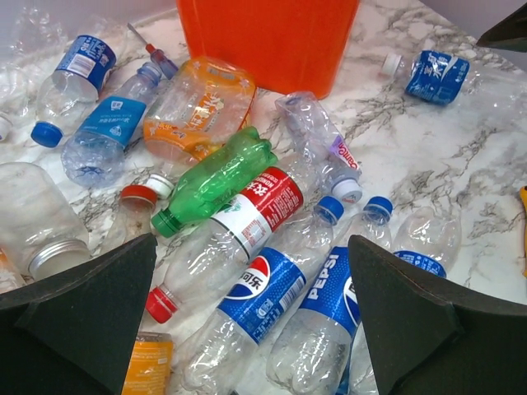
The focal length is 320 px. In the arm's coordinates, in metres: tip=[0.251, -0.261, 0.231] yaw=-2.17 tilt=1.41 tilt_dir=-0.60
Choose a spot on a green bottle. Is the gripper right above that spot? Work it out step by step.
Green bottle: pixel (207, 185)
Spot straight below the gripper: (251, 312)
Gap right in the image: about -0.051 m
Gap up in the image: about 0.137 m
Image right, in the arm's axes = (cos(yaw), sin(yaw)) = (cos(-2.17), sin(-2.17)) = (-0.564, -0.826)
Image up, in the arm's axes = (-sin(yaw), cos(yaw)) = (0.826, -0.564)
Move = gap right * image right + gap up * image up = -0.051 * (-0.564, -0.826) + 0.137 * (0.826, -0.564) = (0.142, -0.035) m
New position = tip + move = (0.251, -0.261) + (0.142, -0.035) = (0.393, -0.296) m
Distance to move = sqrt(0.142^2 + (-0.035)^2) = 0.146 m
Lined up (within 0.02 m)? 0.146 >= 0.02, so no
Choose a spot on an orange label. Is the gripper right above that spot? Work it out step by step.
Orange label: pixel (149, 368)
Spot straight below the gripper: (251, 312)
Gap right in the image: about -0.083 m
Gap up in the image: about -0.043 m
Image right, in the arm's axes = (cos(yaw), sin(yaw)) = (cos(-2.17), sin(-2.17)) = (-0.564, -0.826)
Image up, in the arm's axes = (-sin(yaw), cos(yaw)) = (0.826, -0.564)
Move = gap right * image right + gap up * image up = -0.083 * (-0.564, -0.826) + (-0.043) * (0.826, -0.564) = (0.011, 0.093) m
New position = tip + move = (0.251, -0.261) + (0.011, 0.093) = (0.262, -0.168) m
Distance to move = sqrt(0.011^2 + 0.093^2) = 0.094 m
Lined up (within 0.02 m)? 0.094 >= 0.02, so no
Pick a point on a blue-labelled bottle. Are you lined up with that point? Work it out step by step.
Blue-labelled bottle: pixel (92, 158)
Spot straight below the gripper: (251, 312)
Gap right in the image: about -0.193 m
Gap up in the image: about 0.177 m
Image right, in the arm's axes = (cos(yaw), sin(yaw)) = (cos(-2.17), sin(-2.17)) = (-0.564, -0.826)
Image up, in the arm's axes = (-sin(yaw), cos(yaw)) = (0.826, -0.564)
Move = gap right * image right + gap up * image up = -0.193 * (-0.564, -0.826) + 0.177 * (0.826, -0.564) = (0.255, 0.060) m
New position = tip + move = (0.251, -0.261) + (0.255, 0.060) = (0.506, -0.201) m
Distance to move = sqrt(0.255^2 + 0.060^2) = 0.262 m
Lined up (within 0.02 m)? 0.262 >= 0.02, so no
